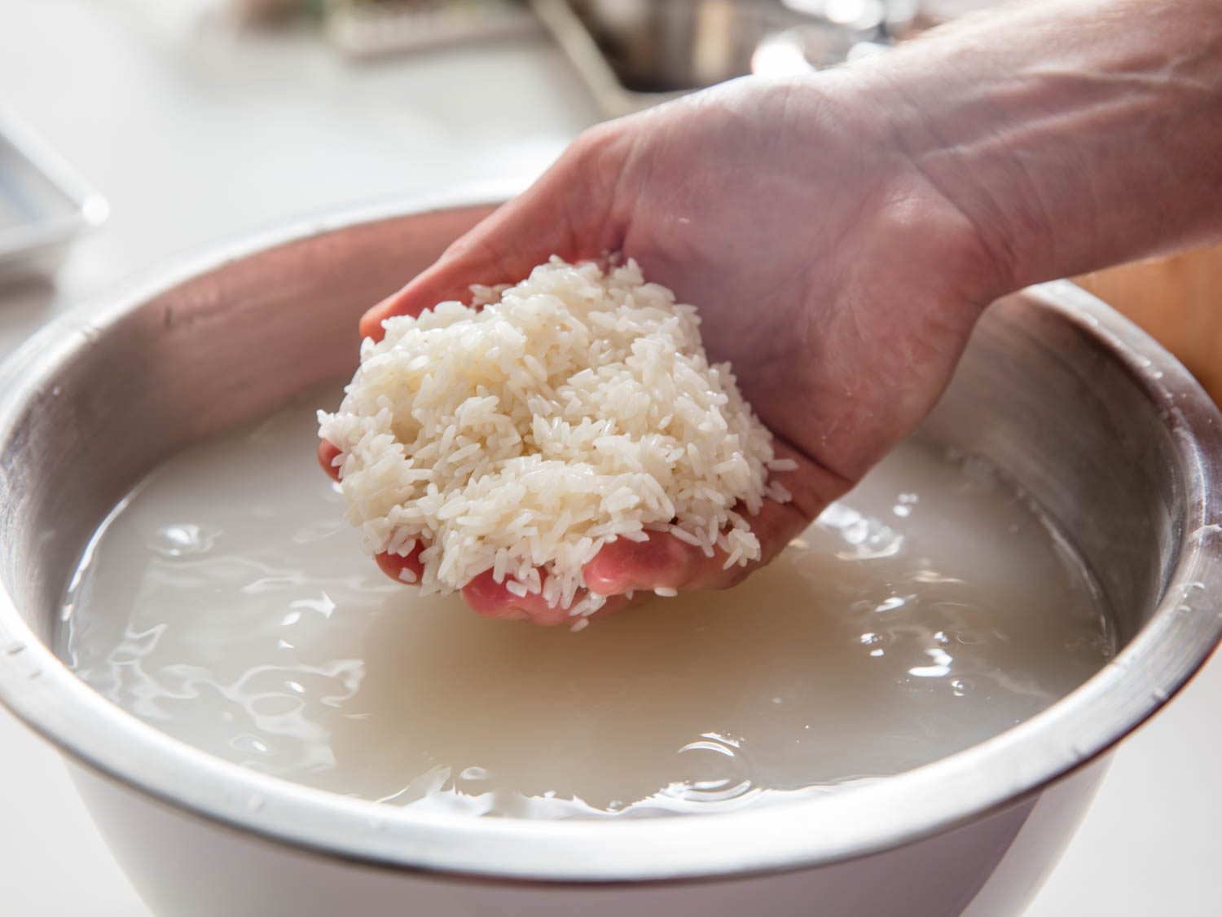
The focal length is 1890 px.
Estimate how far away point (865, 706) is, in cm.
45.8
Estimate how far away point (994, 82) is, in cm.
49.2
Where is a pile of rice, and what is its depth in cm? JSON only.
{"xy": [547, 434], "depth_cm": 44.5}
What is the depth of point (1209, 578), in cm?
41.4
